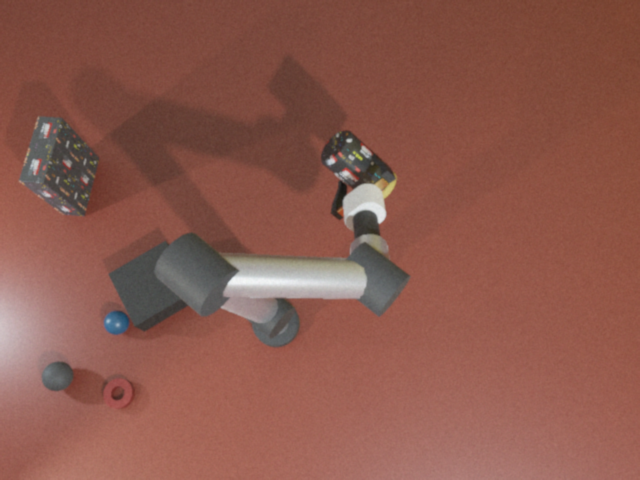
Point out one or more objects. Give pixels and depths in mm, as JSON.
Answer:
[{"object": "ball", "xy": [116, 322], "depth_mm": 1357}]

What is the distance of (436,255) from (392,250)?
104 mm

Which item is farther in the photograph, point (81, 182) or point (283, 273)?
point (81, 182)

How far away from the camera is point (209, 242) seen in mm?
1464

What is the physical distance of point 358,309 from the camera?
1384 mm

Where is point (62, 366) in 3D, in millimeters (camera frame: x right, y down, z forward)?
(-578, 284, 1334)

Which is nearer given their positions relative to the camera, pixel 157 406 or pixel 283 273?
pixel 283 273

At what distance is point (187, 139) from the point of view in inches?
61.50

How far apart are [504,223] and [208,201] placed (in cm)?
73.0

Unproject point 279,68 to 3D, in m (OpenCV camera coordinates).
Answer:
(-0.110, -0.465, 1.614)

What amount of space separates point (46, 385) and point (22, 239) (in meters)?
0.40

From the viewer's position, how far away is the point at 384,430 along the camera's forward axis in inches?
50.92

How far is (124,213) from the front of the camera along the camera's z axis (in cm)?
150.5

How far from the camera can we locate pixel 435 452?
1272 mm

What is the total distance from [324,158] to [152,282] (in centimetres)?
52.9

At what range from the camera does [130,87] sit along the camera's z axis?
1627 mm

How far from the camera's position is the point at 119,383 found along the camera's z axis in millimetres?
1347

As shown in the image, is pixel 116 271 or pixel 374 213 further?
pixel 116 271
